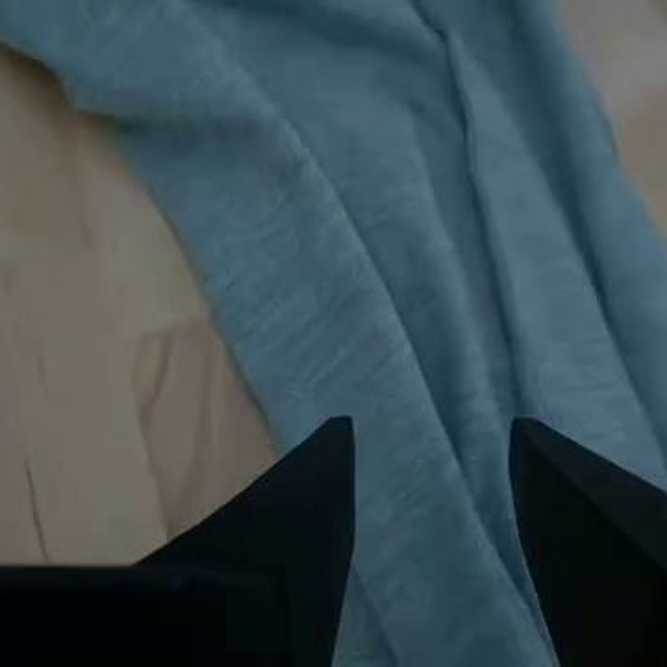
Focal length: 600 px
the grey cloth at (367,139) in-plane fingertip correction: left: 0.014 metres, up: 0.046 metres
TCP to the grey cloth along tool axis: 0.121 metres
